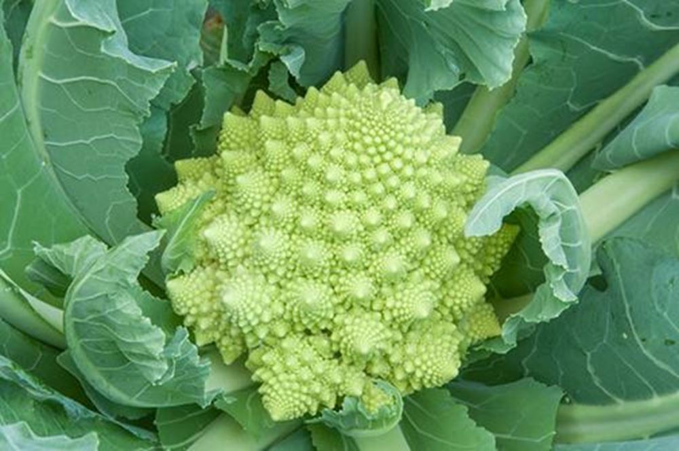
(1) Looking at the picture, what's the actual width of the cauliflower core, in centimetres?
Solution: The real-world width of the cauliflower core is close to 15.9 cm.
